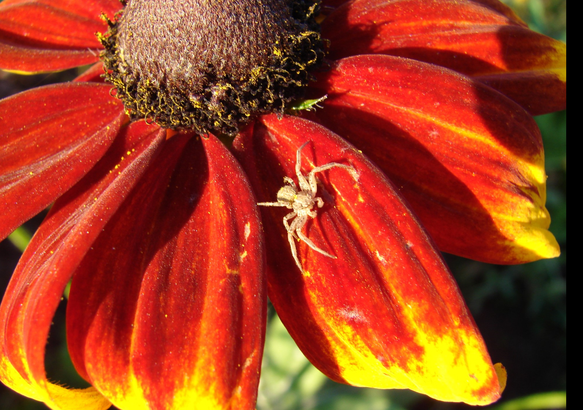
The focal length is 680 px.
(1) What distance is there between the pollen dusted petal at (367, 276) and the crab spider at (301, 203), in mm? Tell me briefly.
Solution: Estimated: 10 mm.
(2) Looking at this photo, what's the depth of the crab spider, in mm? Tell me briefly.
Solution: I'd say 69 mm.
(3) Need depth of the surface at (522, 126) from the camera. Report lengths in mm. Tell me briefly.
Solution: Maybe 78 mm.
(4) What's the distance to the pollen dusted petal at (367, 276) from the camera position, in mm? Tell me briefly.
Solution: Close to 68 mm.
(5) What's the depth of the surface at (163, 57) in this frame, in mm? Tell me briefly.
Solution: The camera is 75 mm from the surface at (163, 57).
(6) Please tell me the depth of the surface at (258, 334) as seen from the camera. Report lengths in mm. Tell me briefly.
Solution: Approximately 64 mm.
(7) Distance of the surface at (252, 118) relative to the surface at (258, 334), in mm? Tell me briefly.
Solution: It's about 26 mm.
